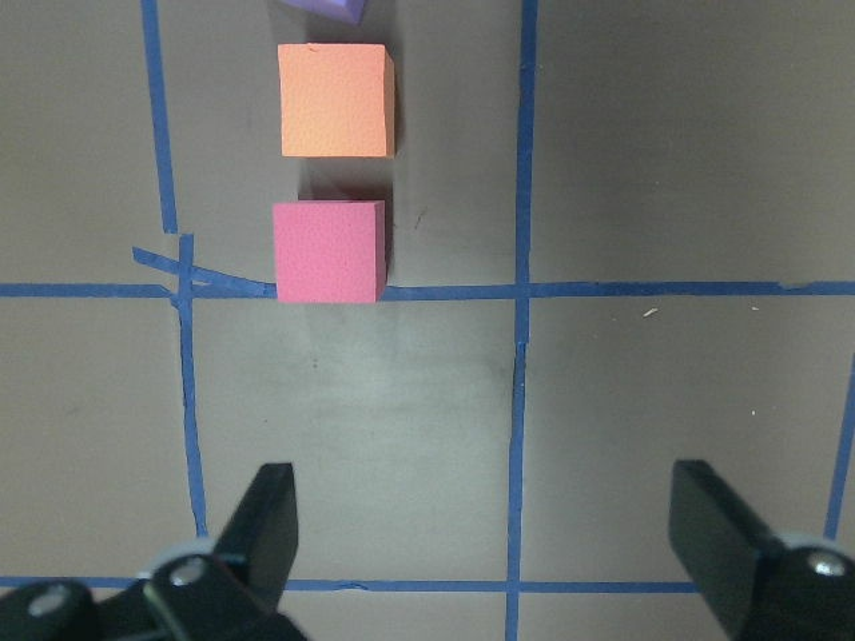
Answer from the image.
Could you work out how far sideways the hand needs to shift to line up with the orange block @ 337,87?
72 mm left.
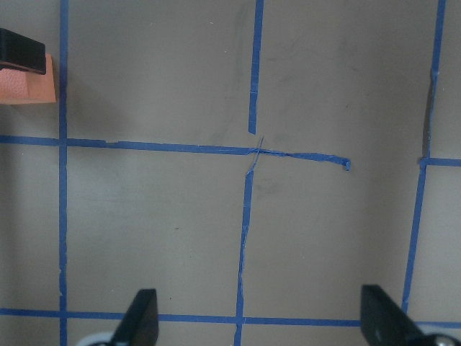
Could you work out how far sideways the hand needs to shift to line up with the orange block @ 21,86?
242 mm left.
